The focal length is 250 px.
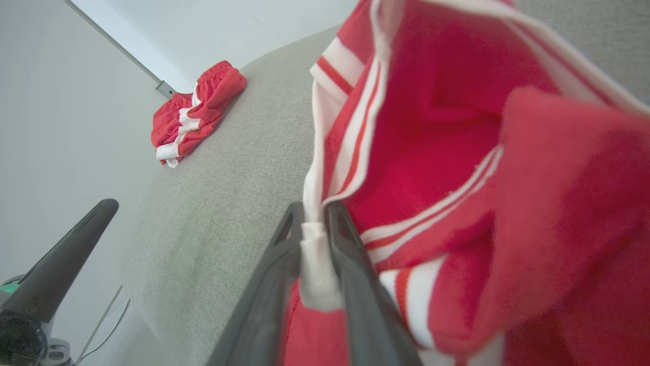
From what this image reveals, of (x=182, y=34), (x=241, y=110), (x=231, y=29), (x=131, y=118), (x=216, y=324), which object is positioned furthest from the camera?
(x=131, y=118)

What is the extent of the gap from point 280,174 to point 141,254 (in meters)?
0.264

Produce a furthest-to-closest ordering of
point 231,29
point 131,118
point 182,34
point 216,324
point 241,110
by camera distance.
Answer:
point 131,118 > point 182,34 > point 231,29 > point 241,110 > point 216,324

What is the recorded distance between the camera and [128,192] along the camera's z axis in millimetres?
898

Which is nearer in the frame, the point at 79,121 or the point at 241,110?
the point at 241,110

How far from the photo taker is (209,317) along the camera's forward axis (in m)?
0.197

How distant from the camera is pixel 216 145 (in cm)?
33.2

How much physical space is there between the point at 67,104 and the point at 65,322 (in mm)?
698

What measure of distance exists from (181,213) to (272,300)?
0.291 meters

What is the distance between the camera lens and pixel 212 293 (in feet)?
0.679

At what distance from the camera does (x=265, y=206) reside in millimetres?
207

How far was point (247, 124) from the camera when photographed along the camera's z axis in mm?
307

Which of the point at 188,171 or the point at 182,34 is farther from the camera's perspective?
the point at 182,34

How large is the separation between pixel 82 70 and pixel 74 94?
0.083m

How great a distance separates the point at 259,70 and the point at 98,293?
3.180 ft

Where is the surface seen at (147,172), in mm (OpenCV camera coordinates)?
(-681, -108, 935)

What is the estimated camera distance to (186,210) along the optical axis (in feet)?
0.985

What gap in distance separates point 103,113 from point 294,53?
0.851m

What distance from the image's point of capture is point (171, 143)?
374 mm

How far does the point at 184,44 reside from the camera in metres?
0.802

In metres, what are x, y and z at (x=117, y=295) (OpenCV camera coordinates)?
(-0.751, 0.342, 0.866)

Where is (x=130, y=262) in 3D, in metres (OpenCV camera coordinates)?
(-0.281, 0.088, 0.349)

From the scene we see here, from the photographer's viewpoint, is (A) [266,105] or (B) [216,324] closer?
(B) [216,324]
